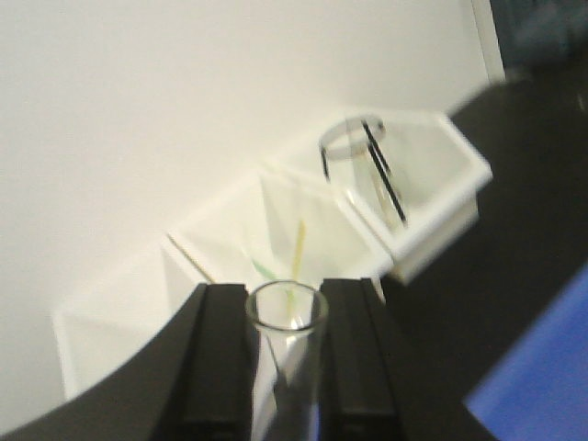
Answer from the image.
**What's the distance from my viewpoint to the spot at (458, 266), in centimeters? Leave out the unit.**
48.6

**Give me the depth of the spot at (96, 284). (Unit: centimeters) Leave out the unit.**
54.4

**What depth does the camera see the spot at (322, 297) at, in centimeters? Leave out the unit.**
10.7

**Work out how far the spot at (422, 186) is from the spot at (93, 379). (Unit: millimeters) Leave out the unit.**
433

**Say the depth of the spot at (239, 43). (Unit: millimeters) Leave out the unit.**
575

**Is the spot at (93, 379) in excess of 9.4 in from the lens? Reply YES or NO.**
YES

